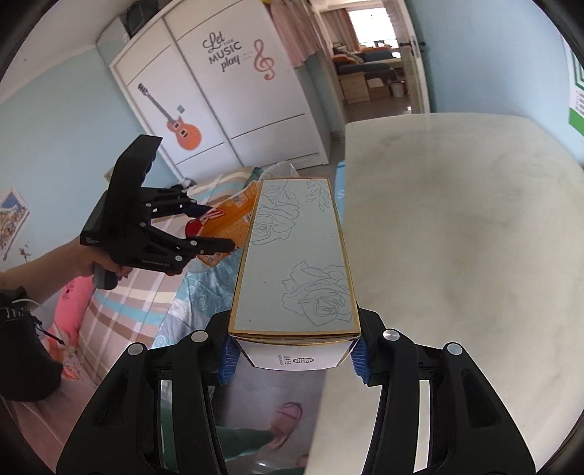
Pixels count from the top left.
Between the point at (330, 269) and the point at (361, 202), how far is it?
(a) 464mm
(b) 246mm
(b) 246mm
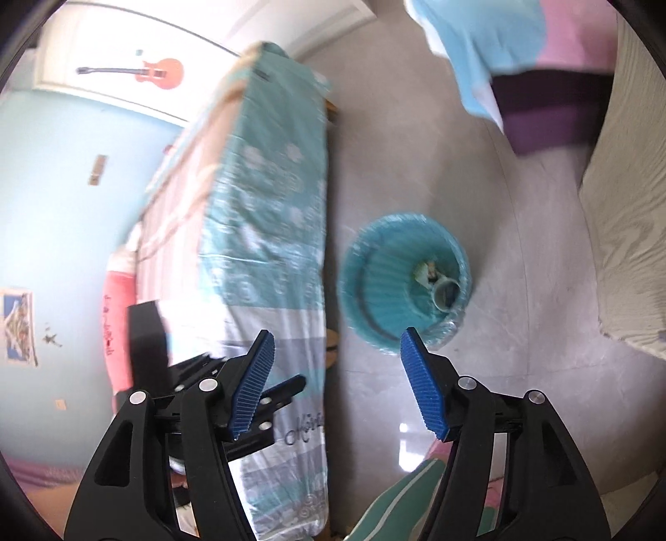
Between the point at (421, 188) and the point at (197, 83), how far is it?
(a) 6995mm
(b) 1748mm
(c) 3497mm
(b) 1748mm
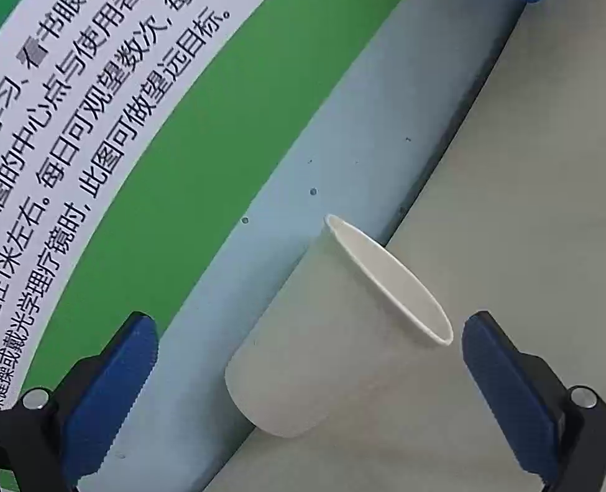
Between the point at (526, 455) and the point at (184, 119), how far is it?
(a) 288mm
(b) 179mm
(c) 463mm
(b) 179mm
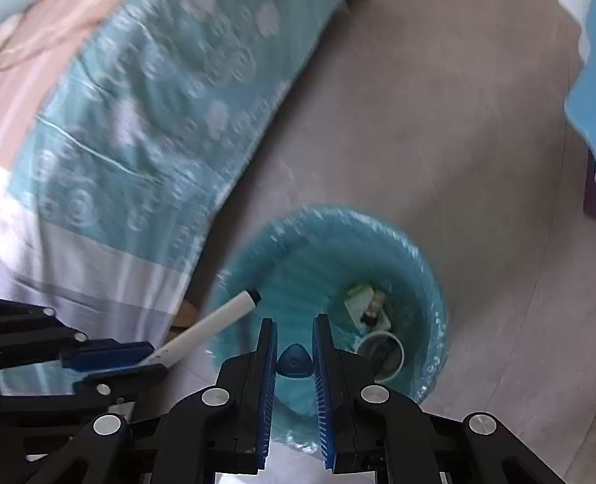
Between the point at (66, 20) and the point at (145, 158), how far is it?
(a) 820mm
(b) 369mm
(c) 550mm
(b) 369mm
